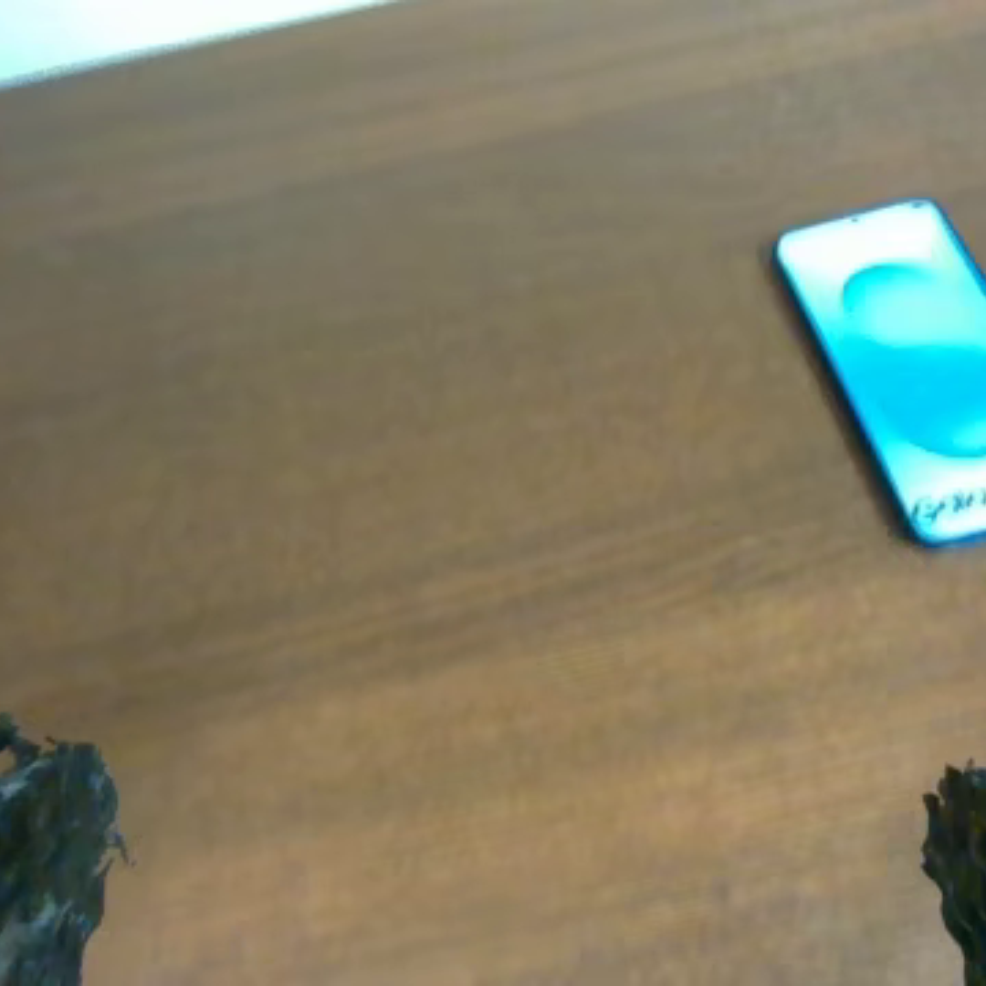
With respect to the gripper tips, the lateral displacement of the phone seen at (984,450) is 16.8 cm right.
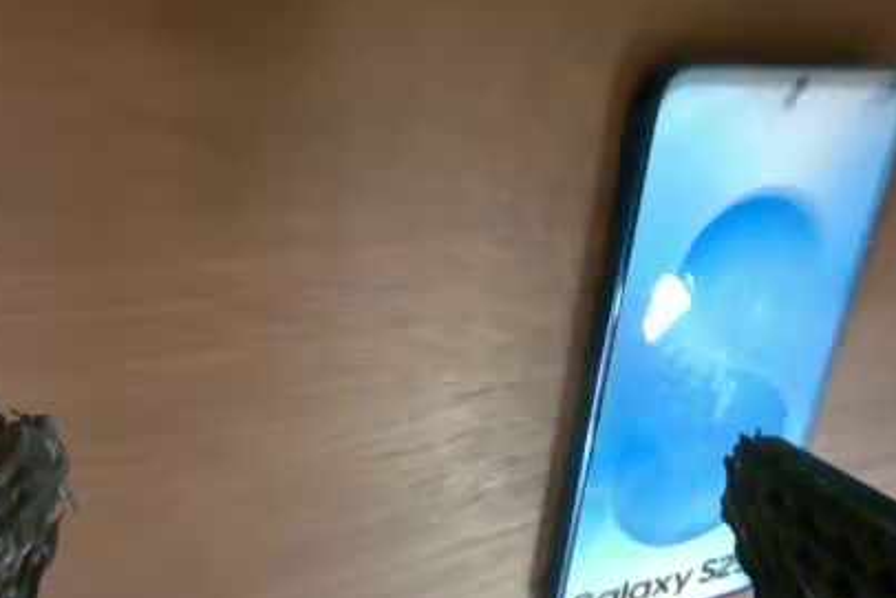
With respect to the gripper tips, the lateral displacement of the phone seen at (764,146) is 8.0 cm right.
